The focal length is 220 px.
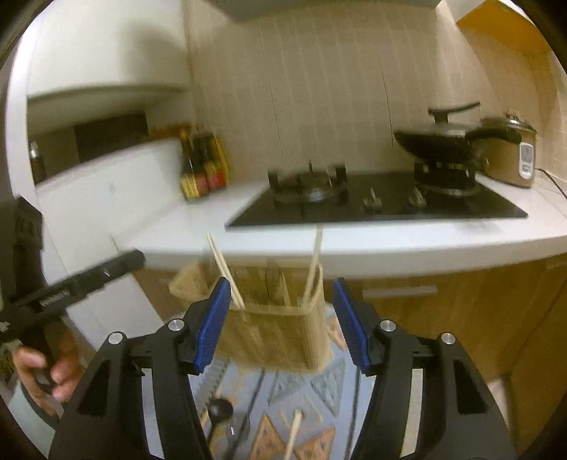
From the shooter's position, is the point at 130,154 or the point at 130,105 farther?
the point at 130,105

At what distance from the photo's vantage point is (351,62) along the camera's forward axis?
1.999ft

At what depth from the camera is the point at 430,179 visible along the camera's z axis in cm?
48.1

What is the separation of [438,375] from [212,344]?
0.091 m

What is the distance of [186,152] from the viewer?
70.3cm

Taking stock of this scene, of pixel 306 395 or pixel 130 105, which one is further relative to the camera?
pixel 130 105

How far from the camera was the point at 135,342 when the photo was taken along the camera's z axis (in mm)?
64

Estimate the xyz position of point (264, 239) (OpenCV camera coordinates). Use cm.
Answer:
(-3.4, 1.6, 39.2)

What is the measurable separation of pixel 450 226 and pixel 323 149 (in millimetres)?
601

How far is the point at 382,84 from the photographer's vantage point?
62.0 cm

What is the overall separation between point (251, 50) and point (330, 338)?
999 mm

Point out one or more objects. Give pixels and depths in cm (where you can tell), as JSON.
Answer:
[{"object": "dark spoon", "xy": [220, 410], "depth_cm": 19.9}, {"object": "single", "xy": [314, 265], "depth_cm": 22.9}, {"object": "rice cooker", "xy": [510, 156]}]

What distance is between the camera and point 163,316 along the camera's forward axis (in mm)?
616

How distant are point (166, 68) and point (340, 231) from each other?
2.984ft

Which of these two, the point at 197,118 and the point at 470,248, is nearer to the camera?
the point at 470,248

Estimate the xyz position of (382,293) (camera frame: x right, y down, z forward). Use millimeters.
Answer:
(171, 109, 340)

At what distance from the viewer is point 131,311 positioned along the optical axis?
1.691 ft

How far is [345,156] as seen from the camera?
0.793 metres
